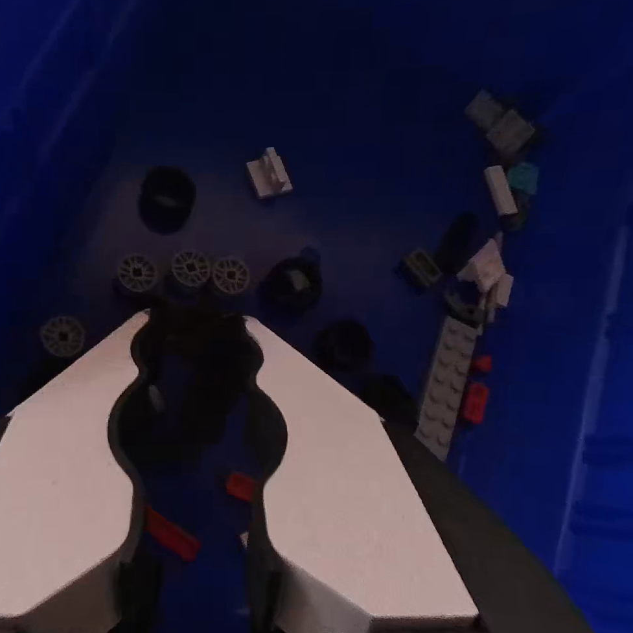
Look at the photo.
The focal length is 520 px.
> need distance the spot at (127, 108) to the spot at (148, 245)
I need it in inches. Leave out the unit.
2.3
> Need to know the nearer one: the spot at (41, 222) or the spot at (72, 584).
spot at (72, 584)
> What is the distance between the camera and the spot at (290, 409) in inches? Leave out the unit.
3.9
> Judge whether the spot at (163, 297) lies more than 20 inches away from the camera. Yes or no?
No.
